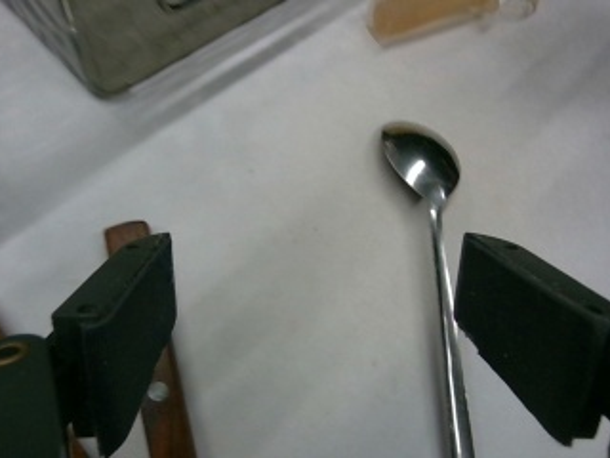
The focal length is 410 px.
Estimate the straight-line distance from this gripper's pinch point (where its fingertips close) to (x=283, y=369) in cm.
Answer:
5.9

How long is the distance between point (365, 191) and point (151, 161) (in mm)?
94

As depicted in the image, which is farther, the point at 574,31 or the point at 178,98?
the point at 574,31

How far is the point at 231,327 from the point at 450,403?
0.09 metres

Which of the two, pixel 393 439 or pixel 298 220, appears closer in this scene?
pixel 393 439

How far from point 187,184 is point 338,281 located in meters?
0.07

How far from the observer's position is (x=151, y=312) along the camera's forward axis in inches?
3.22

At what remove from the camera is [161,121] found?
0.583 ft

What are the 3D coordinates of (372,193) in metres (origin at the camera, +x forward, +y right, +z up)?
(0.188, 0.030, 0.016)

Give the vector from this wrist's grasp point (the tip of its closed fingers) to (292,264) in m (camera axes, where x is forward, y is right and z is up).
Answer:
(0.053, -0.009, -0.008)

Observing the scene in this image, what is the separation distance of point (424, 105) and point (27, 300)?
0.647 feet

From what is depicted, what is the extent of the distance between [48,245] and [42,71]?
8.3 centimetres

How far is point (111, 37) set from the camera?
0.492 feet

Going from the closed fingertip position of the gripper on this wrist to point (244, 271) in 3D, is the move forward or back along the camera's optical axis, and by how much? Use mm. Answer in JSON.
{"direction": "forward", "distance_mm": 47}

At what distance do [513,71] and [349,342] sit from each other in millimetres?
188

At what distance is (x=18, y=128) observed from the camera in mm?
161

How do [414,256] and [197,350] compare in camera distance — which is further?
[414,256]

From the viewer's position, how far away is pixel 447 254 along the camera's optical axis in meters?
0.18

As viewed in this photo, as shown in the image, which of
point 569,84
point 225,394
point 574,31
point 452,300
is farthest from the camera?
point 574,31

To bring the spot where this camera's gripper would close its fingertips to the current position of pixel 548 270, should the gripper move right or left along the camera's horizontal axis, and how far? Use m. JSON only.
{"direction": "right", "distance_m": 0.043}

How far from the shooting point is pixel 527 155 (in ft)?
0.72

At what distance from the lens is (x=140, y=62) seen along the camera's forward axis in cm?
17.1

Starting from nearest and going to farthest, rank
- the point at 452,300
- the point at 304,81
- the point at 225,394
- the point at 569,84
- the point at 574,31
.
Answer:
the point at 225,394, the point at 452,300, the point at 304,81, the point at 569,84, the point at 574,31

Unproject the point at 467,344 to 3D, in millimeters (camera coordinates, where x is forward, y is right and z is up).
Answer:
(170, 65, -46)

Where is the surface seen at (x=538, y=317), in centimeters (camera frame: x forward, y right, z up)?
(7.8, 4.3, -1.6)

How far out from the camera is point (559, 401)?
7.5cm

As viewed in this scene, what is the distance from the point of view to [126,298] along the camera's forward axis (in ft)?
0.23
